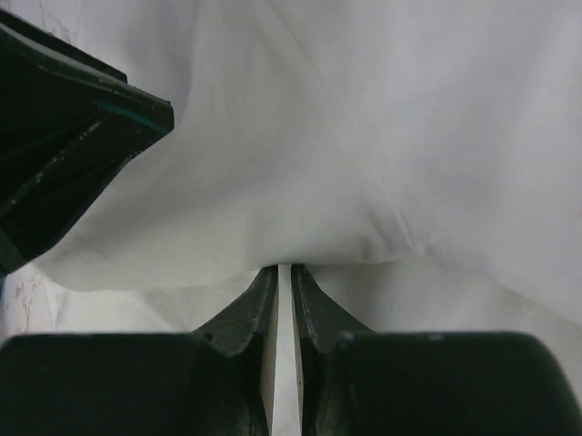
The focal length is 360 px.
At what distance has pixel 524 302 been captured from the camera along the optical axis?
11.8cm

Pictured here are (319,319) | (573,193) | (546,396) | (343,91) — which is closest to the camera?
(546,396)

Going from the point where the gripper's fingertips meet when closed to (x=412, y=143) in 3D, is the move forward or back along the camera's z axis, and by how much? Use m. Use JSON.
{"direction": "back", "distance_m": 0.022}

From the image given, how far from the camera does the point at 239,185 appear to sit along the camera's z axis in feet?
0.536

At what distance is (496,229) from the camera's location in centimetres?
11.9

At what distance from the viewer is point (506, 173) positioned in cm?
11.5

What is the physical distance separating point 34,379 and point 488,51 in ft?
0.447

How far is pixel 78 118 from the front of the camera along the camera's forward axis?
0.109m

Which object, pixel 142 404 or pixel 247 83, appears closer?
pixel 142 404

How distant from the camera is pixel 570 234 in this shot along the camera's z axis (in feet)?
0.360

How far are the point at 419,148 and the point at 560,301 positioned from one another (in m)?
0.067

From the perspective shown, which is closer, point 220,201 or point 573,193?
point 573,193

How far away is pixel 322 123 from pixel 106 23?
133mm

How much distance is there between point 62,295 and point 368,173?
0.223 m

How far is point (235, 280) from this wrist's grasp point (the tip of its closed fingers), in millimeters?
36

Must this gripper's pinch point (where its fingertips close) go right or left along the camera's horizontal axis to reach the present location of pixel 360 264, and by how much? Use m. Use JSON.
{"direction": "right", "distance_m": 0.031}

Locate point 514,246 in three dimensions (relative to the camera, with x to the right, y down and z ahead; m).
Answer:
(0.075, 0.009, 0.117)

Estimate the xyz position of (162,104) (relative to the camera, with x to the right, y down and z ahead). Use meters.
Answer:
(-0.051, -0.046, 0.141)

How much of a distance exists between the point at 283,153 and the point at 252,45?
47 mm

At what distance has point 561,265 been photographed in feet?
0.367

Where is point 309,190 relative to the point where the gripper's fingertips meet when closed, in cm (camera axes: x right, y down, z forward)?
(1.0, -3.3, -0.1)

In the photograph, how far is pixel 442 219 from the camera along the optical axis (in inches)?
4.97

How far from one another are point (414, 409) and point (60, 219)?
0.397 ft

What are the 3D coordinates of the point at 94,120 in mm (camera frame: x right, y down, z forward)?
(-63, -32, 114)

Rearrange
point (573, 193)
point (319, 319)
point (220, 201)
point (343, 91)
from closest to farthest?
1. point (319, 319)
2. point (573, 193)
3. point (343, 91)
4. point (220, 201)

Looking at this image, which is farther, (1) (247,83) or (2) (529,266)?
(1) (247,83)

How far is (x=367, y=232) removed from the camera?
5.47 inches
